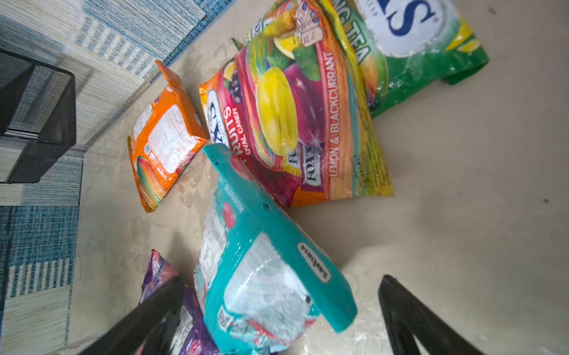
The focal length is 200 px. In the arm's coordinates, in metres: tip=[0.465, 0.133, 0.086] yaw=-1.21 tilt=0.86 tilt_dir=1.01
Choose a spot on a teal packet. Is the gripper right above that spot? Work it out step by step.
Teal packet: at (267, 280)
Going straight down, the gripper lands at: (295, 280)
Error right in the picture ~ -0.021 m
Error up in the picture ~ -0.004 m
Picture right, in the arm's axes = (cos(yaw), sin(yaw)) = (cos(-1.21), sin(-1.21)) = (0.353, -0.936)
Picture up, in the arm's axes = (-sin(yaw), cos(yaw)) = (0.936, 0.353)
Move = error right * picture right + error up * picture up = -0.021 * (0.353, -0.936) + (-0.004) * (0.936, 0.353) = (-0.011, 0.018) m
New position = tip + move = (0.465, 0.133) + (-0.011, 0.018) = (0.454, 0.151) m
Distance to move = sqrt((-0.011)**2 + 0.018**2) = 0.021 m
Lined up (within 0.02 m)? 0.021 >= 0.02, so no
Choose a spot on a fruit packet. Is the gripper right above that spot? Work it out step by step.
Fruit packet: at (169, 136)
Going straight down, the gripper lands at: (295, 280)
Error right in the picture ~ -0.184 m
Error up in the picture ~ 0.120 m
Picture right, in the arm's axes = (cos(yaw), sin(yaw)) = (cos(-1.21), sin(-1.21)) = (0.353, -0.936)
Picture up, in the arm's axes = (-sin(yaw), cos(yaw)) = (0.936, 0.353)
Move = error right * picture right + error up * picture up = -0.184 * (0.353, -0.936) + 0.120 * (0.936, 0.353) = (0.047, 0.215) m
New position = tip + move = (0.465, 0.133) + (0.047, 0.215) = (0.512, 0.348) m
Distance to move = sqrt(0.047**2 + 0.215**2) = 0.220 m
Lined up (within 0.02 m)? 0.220 >= 0.02, so no
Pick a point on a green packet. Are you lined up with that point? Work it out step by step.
Green packet: at (415, 45)
Going straight down, the gripper lands at: (295, 280)
Error right in the picture ~ 0.066 m
Error up in the picture ~ 0.117 m
Picture right, in the arm's axes = (cos(yaw), sin(yaw)) = (cos(-1.21), sin(-1.21)) = (0.353, -0.936)
Picture up, in the arm's axes = (-sin(yaw), cos(yaw)) = (0.936, 0.353)
Move = error right * picture right + error up * picture up = 0.066 * (0.353, -0.936) + 0.117 * (0.936, 0.353) = (0.133, -0.020) m
New position = tip + move = (0.465, 0.133) + (0.133, -0.020) = (0.598, 0.113) m
Distance to move = sqrt(0.133**2 + (-0.020)**2) = 0.134 m
Lined up (within 0.02 m)? 0.134 >= 0.02, so no
